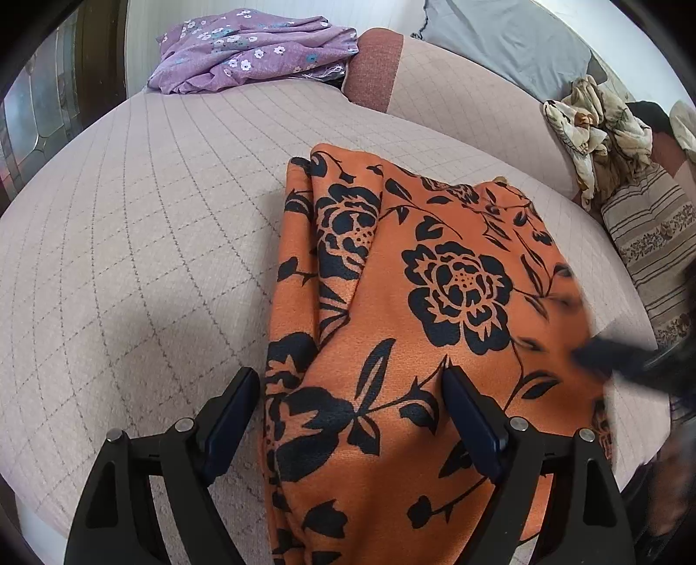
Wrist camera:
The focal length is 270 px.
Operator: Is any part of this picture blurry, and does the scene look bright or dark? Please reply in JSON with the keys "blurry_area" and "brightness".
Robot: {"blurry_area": "right edge", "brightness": "bright"}
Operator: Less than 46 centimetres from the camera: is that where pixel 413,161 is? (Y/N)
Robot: Y
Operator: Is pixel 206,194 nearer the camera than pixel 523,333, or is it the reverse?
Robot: pixel 523,333
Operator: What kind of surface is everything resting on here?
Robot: Things are resting on a pale upholstered seat, like a sofa, with a diamond-quilted pattern.
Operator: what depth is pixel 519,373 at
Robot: 11.7 centimetres
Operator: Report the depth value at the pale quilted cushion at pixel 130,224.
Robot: 14.8 centimetres
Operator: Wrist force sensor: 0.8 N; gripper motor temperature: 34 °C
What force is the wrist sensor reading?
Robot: The wrist force sensor is reading 0.8 N.
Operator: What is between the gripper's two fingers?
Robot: A piece of folded orange fabric with a black floral print is between the fingers, which are spread apart.
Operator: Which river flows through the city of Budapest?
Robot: The Danube
